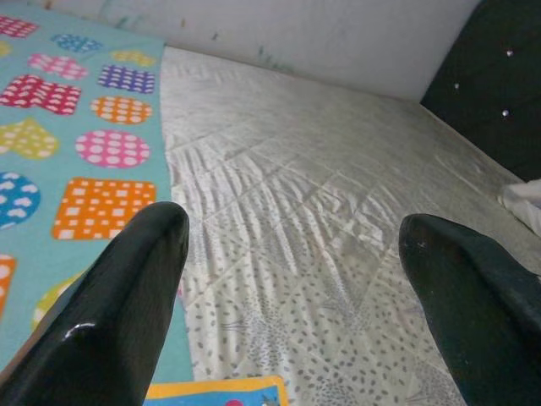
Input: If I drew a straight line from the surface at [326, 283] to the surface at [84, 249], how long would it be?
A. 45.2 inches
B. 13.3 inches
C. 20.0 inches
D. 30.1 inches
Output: B
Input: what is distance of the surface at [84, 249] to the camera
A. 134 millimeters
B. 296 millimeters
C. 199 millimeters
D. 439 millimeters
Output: D
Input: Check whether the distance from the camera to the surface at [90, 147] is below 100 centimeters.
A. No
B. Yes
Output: B
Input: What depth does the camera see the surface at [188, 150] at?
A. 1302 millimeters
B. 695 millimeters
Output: B
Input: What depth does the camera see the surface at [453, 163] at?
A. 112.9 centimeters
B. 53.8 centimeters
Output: A
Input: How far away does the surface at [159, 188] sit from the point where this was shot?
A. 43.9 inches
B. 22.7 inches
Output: B
